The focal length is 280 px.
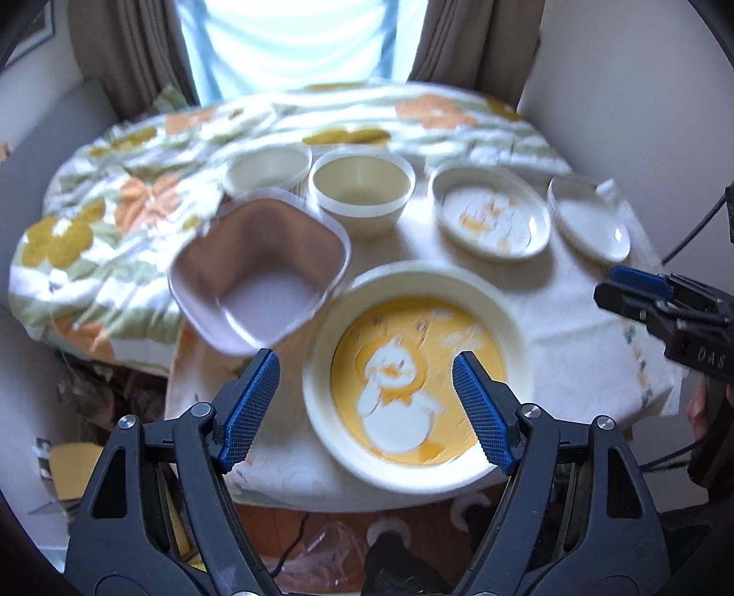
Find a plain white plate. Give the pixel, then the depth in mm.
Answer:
(589, 220), 368 mm

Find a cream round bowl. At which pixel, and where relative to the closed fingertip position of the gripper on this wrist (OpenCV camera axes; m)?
(363, 188), offset (-0.005, -0.147, 0.200)

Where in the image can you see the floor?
(277,526)

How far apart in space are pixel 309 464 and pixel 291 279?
17.5 centimetres

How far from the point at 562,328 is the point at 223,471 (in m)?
0.326

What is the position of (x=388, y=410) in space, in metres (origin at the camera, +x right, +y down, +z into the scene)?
(0.017, 0.105, 0.214)

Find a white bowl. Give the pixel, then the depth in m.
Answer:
(268, 172), 0.340 m

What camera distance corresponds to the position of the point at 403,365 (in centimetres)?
23.4

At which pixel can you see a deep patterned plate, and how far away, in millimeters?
(491, 215), 342 millimeters

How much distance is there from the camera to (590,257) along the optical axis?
1.023 feet

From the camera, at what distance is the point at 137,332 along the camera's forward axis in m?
0.421

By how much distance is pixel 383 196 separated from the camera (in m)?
0.332

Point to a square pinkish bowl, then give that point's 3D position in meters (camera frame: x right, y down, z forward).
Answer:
[259, 271], at (-0.112, -0.011, 0.281)

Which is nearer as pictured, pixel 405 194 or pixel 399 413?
pixel 399 413

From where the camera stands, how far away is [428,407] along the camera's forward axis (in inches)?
8.46

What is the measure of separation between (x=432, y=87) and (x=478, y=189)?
2.859 feet

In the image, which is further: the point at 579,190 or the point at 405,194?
the point at 579,190

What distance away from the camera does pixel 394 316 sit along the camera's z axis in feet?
0.831

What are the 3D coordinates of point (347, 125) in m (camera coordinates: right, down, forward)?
(-0.059, -0.470, 0.761)

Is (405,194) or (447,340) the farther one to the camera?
(405,194)

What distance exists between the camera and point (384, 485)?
15.6 cm

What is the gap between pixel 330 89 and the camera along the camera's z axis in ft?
2.898

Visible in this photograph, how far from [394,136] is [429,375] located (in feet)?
2.378
